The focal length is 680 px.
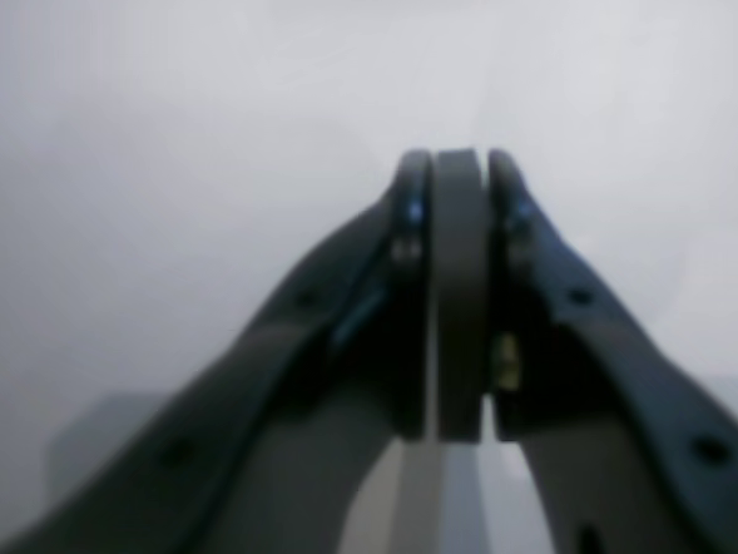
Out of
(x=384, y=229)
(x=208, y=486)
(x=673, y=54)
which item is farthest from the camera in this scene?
(x=673, y=54)

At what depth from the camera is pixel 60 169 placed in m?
0.154

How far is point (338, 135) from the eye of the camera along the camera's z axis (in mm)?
144

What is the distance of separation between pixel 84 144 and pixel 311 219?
0.171ft

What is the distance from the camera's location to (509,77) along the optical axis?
138mm

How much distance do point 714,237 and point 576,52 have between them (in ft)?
0.159

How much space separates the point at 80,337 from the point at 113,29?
2.63 inches

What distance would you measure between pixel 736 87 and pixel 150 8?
125 mm

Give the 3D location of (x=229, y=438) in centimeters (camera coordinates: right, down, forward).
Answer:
(-1.3, 1.5, 6.7)

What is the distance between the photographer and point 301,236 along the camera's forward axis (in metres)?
0.146

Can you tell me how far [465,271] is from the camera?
0.093 metres

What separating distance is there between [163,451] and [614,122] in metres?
0.110

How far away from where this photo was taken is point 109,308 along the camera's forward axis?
0.508 ft

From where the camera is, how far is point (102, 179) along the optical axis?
15.3 cm

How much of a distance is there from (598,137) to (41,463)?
0.454 ft

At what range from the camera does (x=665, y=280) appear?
0.136m

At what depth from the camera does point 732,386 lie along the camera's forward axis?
0.445 feet

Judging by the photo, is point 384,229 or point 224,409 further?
point 384,229

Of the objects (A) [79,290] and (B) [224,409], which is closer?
(B) [224,409]

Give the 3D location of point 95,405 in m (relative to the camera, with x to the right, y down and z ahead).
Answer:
(-0.058, 0.027, 0.157)

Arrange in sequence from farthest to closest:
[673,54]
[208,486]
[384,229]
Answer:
1. [673,54]
2. [384,229]
3. [208,486]

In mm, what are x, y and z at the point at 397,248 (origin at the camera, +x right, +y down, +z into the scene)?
(4, -4, 93)
